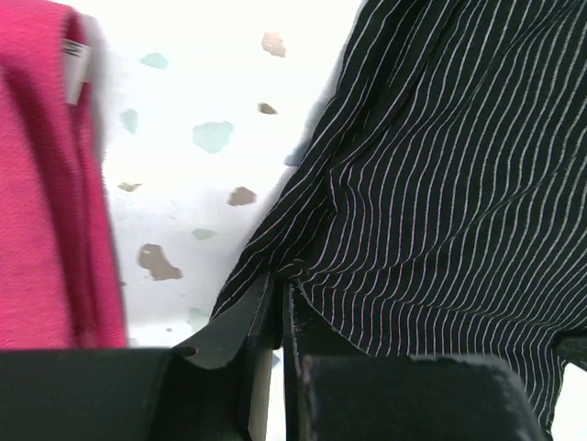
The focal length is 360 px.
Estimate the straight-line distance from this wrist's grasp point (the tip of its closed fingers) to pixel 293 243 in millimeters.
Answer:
17

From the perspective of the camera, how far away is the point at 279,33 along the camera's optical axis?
11.7 centimetres

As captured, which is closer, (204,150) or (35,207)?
(35,207)

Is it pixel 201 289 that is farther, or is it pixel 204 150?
pixel 201 289

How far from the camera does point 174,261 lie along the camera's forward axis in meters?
0.143

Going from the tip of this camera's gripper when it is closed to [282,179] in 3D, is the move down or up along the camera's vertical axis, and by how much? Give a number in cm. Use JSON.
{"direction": "up", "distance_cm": 4.1}

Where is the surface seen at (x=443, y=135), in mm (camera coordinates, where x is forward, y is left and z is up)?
(150, -61, 37)

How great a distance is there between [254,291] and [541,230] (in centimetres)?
15.0

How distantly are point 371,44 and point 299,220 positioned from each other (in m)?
0.070

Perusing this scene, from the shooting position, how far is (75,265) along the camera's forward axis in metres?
0.126

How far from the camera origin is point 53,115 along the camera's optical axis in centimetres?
10.3

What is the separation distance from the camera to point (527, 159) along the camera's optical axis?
16.3cm

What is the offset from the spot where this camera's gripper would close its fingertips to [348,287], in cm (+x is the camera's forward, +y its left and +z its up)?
(1.8, -3.1, -0.5)

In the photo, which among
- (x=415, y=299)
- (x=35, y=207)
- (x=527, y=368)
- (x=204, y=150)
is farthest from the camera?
(x=415, y=299)

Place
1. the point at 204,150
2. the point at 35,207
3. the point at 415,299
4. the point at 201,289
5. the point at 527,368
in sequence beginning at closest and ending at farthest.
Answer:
the point at 527,368 < the point at 35,207 < the point at 204,150 < the point at 201,289 < the point at 415,299

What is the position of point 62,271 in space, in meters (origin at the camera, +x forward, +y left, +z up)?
(0.120, 0.080, -0.016)

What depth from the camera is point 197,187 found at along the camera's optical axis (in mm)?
133

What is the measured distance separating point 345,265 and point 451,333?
8.5 cm

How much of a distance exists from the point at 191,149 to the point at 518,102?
0.452 feet

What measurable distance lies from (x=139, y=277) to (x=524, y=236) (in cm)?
18.2

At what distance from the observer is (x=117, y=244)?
136 millimetres

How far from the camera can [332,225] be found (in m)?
0.152

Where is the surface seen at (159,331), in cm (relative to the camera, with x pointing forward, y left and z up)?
(15.4, 6.1, -4.7)

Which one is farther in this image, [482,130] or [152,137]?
[482,130]

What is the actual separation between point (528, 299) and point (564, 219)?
49 millimetres

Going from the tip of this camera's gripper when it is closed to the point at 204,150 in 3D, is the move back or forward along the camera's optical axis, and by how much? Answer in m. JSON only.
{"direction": "back", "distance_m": 0.020}

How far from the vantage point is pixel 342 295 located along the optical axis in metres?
0.167
